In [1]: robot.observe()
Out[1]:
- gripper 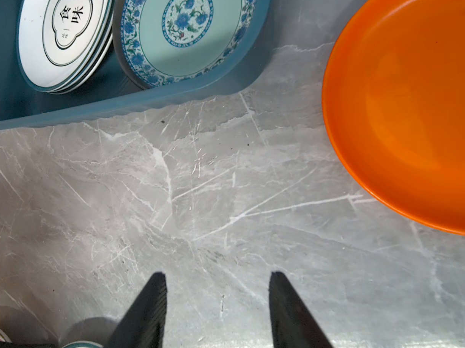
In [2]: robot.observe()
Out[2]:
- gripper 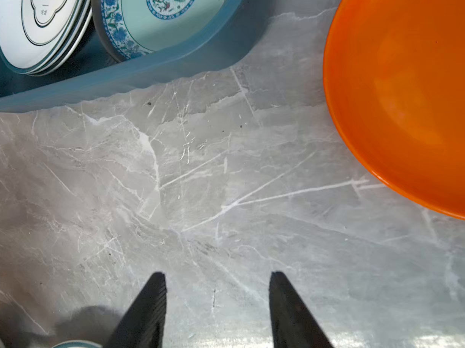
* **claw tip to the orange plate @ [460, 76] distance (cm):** 15.7
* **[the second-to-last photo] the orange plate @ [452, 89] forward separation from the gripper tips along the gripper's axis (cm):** 8.7
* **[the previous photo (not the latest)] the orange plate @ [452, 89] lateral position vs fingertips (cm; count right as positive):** +14.4
